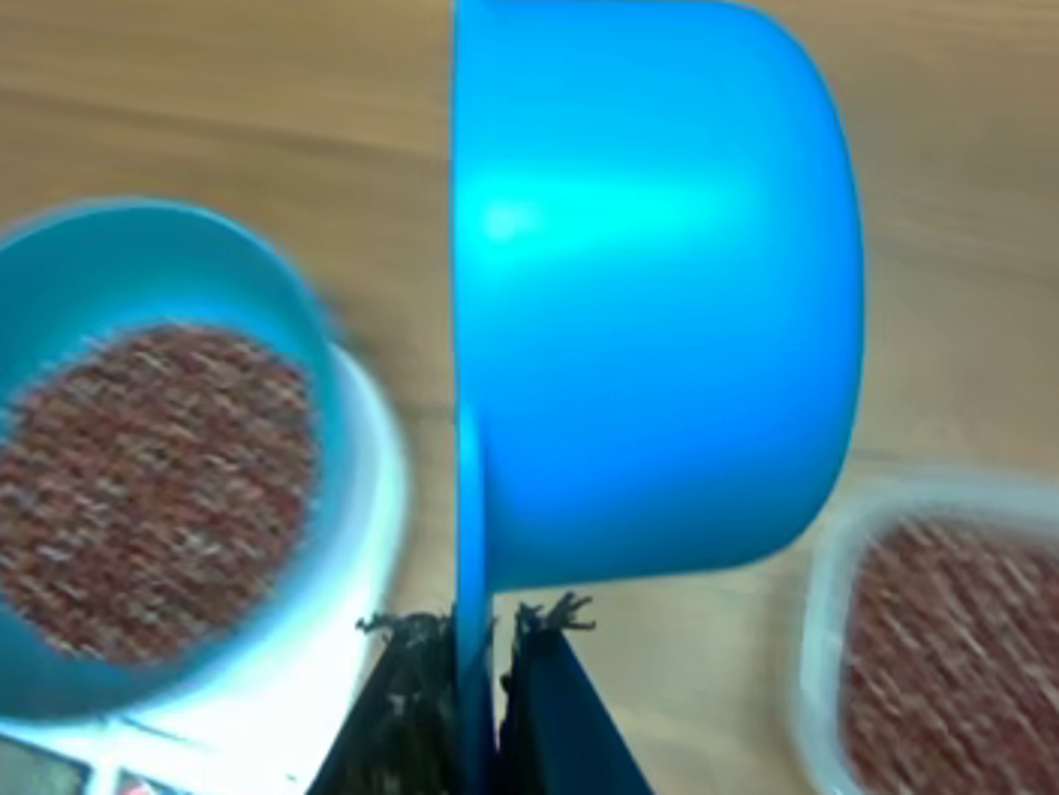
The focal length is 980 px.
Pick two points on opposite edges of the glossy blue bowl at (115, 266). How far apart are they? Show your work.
Real size ≈ 16.3 cm
Opposite edges: (67, 207), (109, 711)
Apparent size = √((109 − 67)² + (711 − 207)²) = 506 px
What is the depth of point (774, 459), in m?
0.095
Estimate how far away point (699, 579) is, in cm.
36.9
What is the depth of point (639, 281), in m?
0.089
